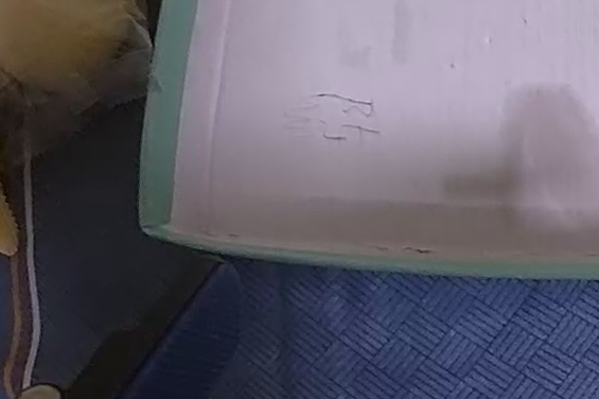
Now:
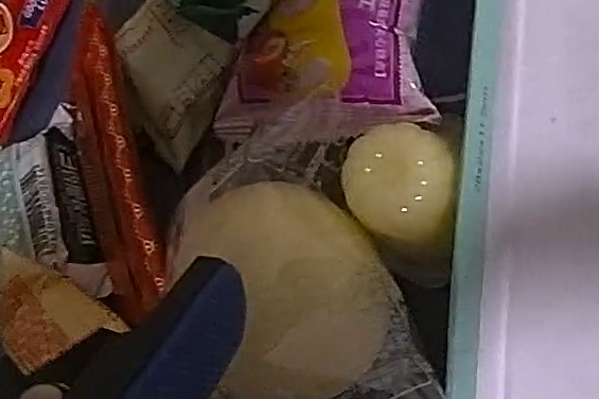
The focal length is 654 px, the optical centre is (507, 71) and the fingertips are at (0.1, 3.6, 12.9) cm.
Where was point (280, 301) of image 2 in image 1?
out of view
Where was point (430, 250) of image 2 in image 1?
out of view
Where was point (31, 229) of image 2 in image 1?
out of view
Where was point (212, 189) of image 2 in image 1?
out of view
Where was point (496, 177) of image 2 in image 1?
out of view
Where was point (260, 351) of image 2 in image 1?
[22, 25]
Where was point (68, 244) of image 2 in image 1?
out of view
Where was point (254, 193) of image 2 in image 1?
out of view
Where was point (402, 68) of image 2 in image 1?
out of view
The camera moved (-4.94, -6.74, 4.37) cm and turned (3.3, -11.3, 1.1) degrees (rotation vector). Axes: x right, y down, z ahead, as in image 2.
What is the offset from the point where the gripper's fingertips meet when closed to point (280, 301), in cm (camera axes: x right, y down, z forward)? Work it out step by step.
In image 1: out of view, so can't triangulate
Depth by eye: about 13.3 cm
Right of the camera: about -5.0 cm
Down from the camera: about 5.1 cm
From the fingertips = (right, down, depth) - fingertips = (-5.0, 5.1, 13.3) - (0.1, 3.6, 12.9) = (-5.1, 1.5, 0.4) cm
If I closed now, would that point be between the fingertips? no
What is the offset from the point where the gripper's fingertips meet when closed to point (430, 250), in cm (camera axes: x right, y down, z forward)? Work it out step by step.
In image 1: out of view, so can't triangulate
Depth by eye: about 15.4 cm
Right of the camera: about -1.9 cm
Down from the camera: about 4.4 cm
From the fingertips = (right, down, depth) - fingertips = (-1.9, 4.4, 15.4) - (0.1, 3.6, 12.9) = (-2.0, 0.8, 2.5) cm
If I closed now, would that point be between the fingertips? no
